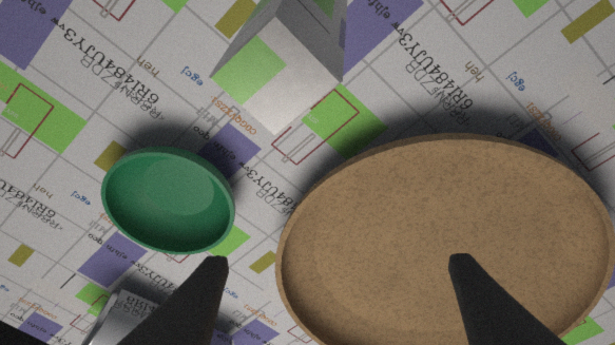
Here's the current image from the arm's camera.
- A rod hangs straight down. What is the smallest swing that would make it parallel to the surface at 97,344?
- 55 deg
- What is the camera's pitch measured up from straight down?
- 36 deg
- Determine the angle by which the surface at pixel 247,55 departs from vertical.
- 90 deg
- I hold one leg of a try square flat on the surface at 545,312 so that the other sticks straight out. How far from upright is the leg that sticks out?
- 38 deg
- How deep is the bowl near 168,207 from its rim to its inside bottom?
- 2.3 cm
